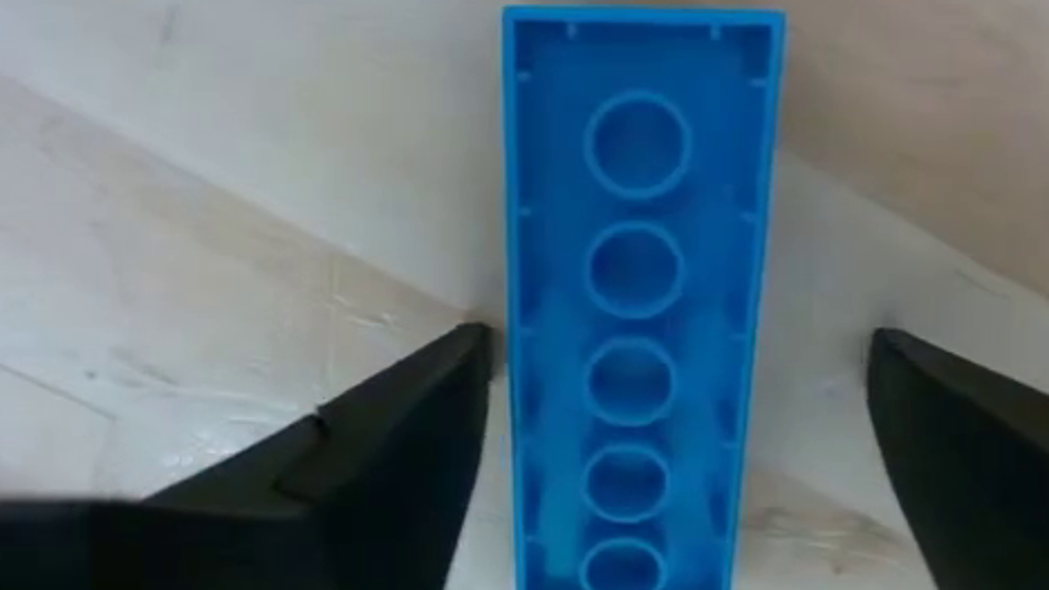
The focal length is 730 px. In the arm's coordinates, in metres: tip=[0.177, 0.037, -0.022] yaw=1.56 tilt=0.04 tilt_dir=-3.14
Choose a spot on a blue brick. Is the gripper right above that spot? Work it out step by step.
Blue brick: pixel (639, 306)
Where the gripper would land: (684, 356)
Gap right in the image ≈ -0.008 m
Gap up in the image ≈ 0.018 m
Image right, in the arm's axes = (cos(yaw), sin(yaw)) = (cos(1.56), sin(1.56)) = (0.011, 1.000)
Image up, in the arm's axes = (-sin(yaw), cos(yaw)) = (-1.000, 0.011)
Move = gap right × image right + gap up × image up = -0.008 × (0.011, 1.000) + 0.018 × (-1.000, 0.011) = (-0.018, -0.008) m
Goal = tip + move = (0.177, 0.037) + (-0.018, -0.008) = (0.159, 0.029) m
Distance to move = √((-0.018)² + (-0.008)²) = 0.01970 m
Lined up (within 0.02 m)? 0.01970 < 0.02, so yes
